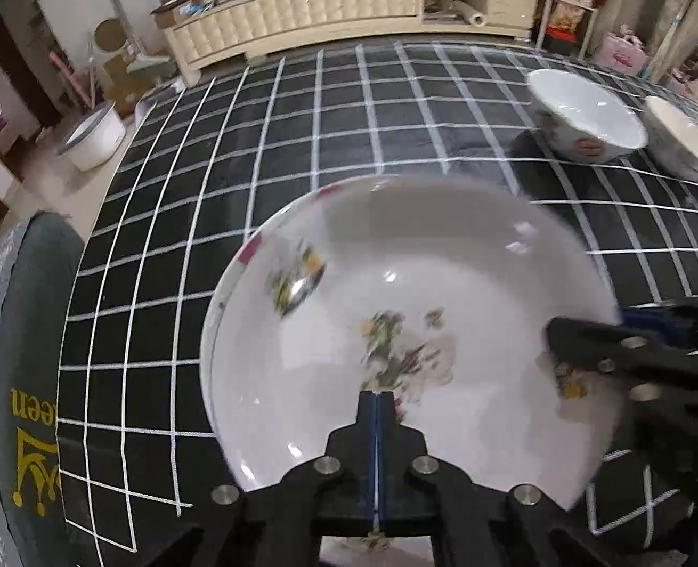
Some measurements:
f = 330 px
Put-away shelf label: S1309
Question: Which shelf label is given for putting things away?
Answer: S1309

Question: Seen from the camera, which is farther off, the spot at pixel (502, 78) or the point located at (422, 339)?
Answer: The spot at pixel (502, 78).

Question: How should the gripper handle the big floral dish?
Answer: Gently, by the rim, keeping it level.

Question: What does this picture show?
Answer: A dark gripper is at a large white dish with a floral pattern on a black table covering with white lines, with more bowls off to the right.

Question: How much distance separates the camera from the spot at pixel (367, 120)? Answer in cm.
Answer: 27.7 cm.

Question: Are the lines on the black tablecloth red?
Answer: No, they are white.

